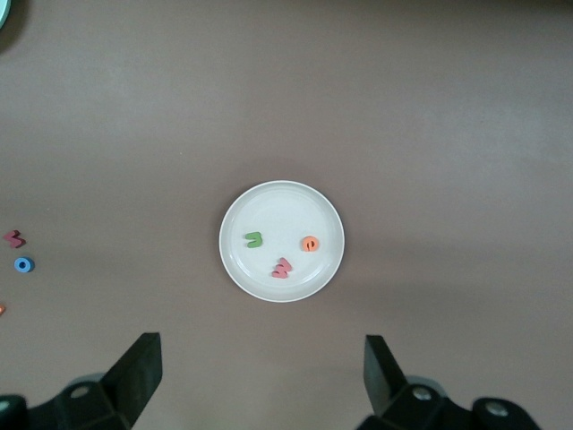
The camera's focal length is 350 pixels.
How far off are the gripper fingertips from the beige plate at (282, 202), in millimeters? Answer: 400 mm
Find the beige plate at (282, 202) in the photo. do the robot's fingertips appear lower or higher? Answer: lower
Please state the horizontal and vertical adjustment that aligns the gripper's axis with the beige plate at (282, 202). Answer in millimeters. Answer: 4 mm to the right, 37 mm up
